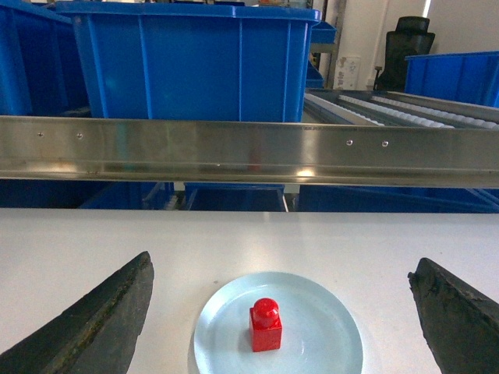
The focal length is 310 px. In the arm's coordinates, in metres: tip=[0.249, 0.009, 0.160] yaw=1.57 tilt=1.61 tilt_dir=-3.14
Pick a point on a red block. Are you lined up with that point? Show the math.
Red block: at (265, 326)
Where the gripper would land if lowered straight down: below the picture
Offset right in the picture ≈ 0.005 m
Offset up in the picture ≈ 0.145 m
Picture right, in the arm's axes = (cos(yaw), sin(yaw)) = (cos(1.57), sin(1.57)) = (0.001, 1.000)
Picture up, in the arm's axes = (-sin(yaw), cos(yaw)) = (-1.000, 0.001)
Move = offset right × picture right + offset up × picture up = 0.005 × (0.001, 1.000) + 0.145 × (-1.000, 0.001) = (-0.145, 0.005) m
Goal = tip + move = (0.249, 0.009) + (-0.145, 0.005) = (0.104, 0.014) m
Distance to move = √((-0.145)² + 0.005²) = 0.145 m
Lined up (within 0.02 m)? 0.145 ≥ 0.02, so no
